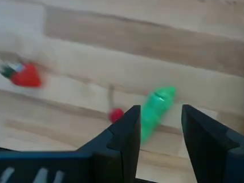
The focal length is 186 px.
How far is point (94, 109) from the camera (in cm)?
26.7
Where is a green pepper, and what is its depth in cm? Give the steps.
Location: (155, 112)
Opposite edges: (141, 105), (162, 119)
Size in the image = √((162 − 141)² + (119 − 105)²) = 25 px
Actual size ≈ 3.2 cm
Depth = focal length × actual size ÷ size in the image = 186 × 3.2 ÷ 25 = 23.8 cm
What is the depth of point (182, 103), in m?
0.261
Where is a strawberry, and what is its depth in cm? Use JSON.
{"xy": [24, 74], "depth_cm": 23.8}
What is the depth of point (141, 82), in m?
0.256
